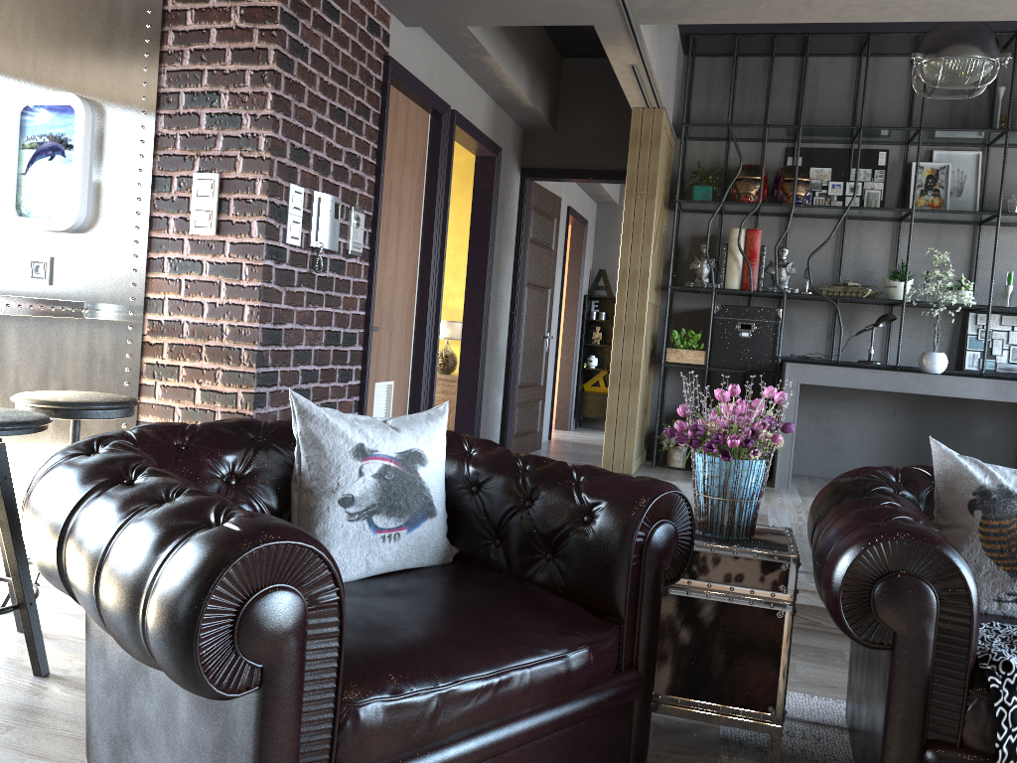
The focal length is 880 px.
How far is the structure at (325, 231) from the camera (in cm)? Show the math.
Edge pixels: (326, 193), (321, 271)
Real size: about 36.8 cm
Size in the image = sqrt((326 - 321)^2 + (271 - 193)^2) = 78 px
Depth = focal length * real size / size in the image = 880 * 36.8 / 78 = 415.2 cm
